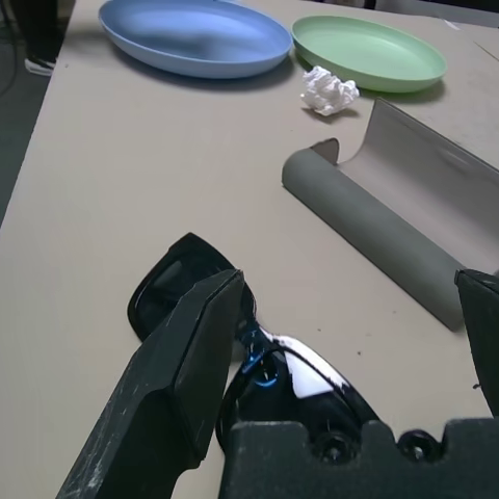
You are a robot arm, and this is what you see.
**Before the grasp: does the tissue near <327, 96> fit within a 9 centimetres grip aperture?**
yes

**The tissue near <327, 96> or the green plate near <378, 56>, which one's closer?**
tissue

